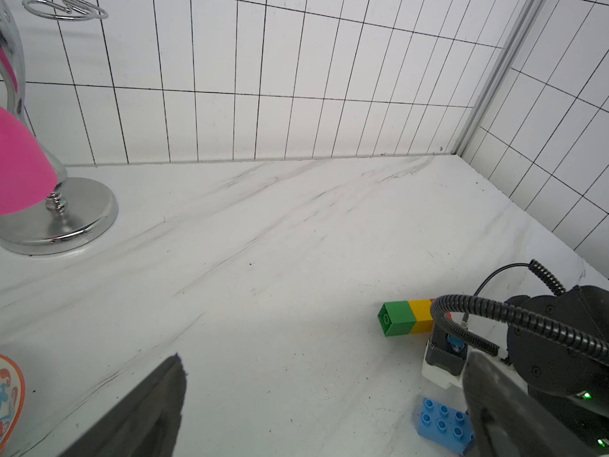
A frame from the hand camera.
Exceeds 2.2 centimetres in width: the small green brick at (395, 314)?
yes
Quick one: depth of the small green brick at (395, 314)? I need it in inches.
16.0 inches
